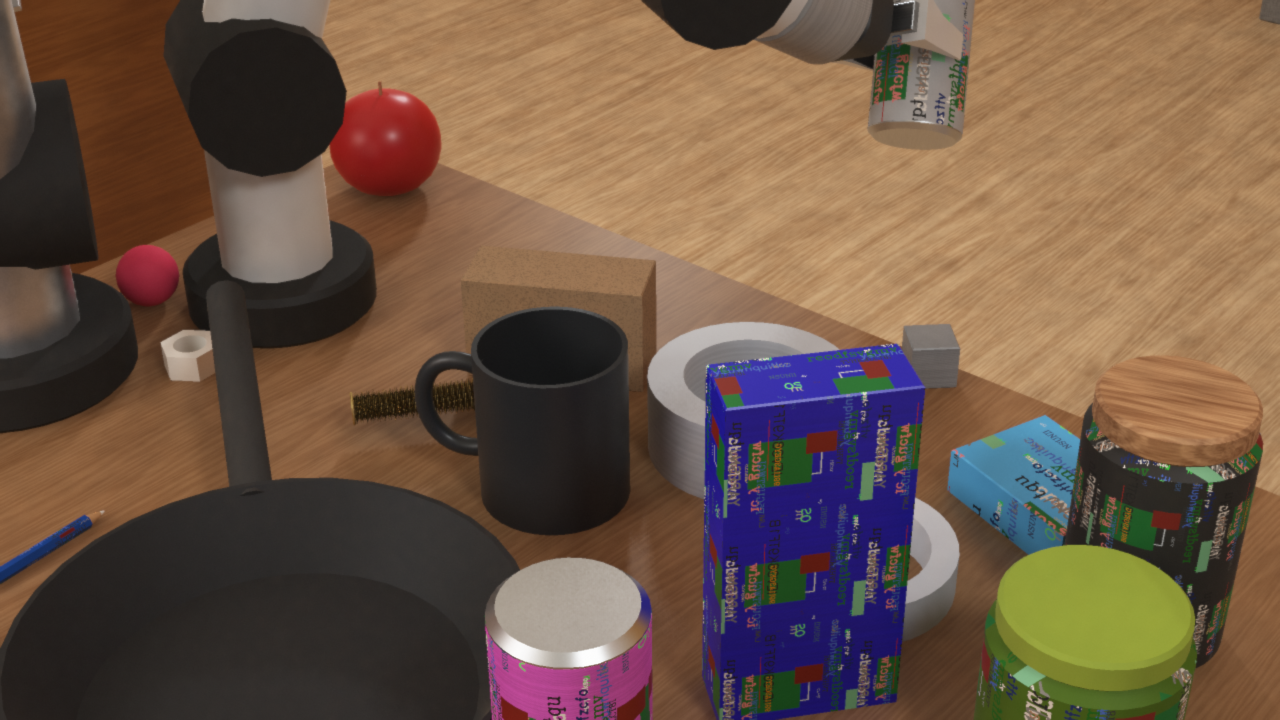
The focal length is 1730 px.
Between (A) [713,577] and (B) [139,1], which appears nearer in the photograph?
(A) [713,577]

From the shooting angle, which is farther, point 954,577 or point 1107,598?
point 954,577

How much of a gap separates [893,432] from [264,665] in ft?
1.068

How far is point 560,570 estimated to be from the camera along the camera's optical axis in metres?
0.701

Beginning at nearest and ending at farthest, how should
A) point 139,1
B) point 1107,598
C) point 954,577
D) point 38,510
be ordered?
1. point 1107,598
2. point 954,577
3. point 38,510
4. point 139,1

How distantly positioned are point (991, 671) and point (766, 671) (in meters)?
0.106

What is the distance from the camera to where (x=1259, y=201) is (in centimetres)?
286.4

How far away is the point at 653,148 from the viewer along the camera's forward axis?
3.062 meters

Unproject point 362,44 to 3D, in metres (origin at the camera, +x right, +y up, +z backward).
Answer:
(-0.561, 0.637, -3.498)

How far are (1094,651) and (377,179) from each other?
69.5 centimetres

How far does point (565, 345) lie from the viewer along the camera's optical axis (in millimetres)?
950

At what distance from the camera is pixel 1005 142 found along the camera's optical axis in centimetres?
307.0

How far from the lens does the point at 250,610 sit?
0.864 meters

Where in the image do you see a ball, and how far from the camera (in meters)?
(147, 275), 1.107 meters

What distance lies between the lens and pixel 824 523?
0.744 metres

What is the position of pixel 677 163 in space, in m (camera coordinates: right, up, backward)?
(0.065, 0.342, -3.009)

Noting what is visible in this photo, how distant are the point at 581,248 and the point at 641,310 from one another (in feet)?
0.648

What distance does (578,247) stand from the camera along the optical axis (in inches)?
47.07
